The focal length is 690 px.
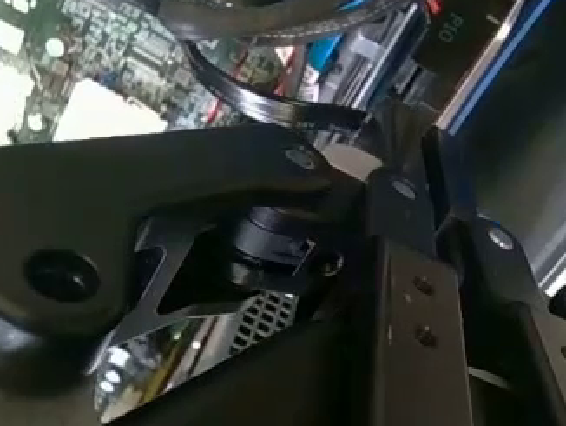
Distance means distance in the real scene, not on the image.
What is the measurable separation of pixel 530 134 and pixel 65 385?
209 mm

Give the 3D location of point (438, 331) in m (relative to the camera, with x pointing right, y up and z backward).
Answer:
(0.020, -0.015, -0.086)

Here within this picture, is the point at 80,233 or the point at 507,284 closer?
the point at 80,233

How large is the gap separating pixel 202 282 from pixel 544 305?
2.15 inches

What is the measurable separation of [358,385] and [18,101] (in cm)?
31.5

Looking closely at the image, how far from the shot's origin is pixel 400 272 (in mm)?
93

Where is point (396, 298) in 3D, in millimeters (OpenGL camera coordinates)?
(15, -11, -88)

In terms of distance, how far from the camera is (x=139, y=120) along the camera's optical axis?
1.116 feet

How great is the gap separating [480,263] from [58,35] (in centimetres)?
27.4

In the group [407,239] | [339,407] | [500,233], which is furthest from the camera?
[500,233]

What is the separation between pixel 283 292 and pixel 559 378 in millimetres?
47

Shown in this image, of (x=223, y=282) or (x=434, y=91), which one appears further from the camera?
(x=434, y=91)

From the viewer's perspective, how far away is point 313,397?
3.15 inches

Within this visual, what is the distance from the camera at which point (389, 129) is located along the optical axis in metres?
0.144

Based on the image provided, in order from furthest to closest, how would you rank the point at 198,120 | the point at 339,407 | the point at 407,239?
the point at 198,120, the point at 407,239, the point at 339,407

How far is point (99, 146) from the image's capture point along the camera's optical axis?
0.096 meters

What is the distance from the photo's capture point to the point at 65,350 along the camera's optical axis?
72 mm

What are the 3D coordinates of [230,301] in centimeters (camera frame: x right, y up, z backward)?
(-0.8, -1.4, -10.9)

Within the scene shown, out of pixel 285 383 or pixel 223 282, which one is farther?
pixel 223 282

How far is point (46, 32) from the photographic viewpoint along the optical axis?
334 mm

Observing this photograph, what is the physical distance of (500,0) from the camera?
0.161 meters

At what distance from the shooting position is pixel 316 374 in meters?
0.083
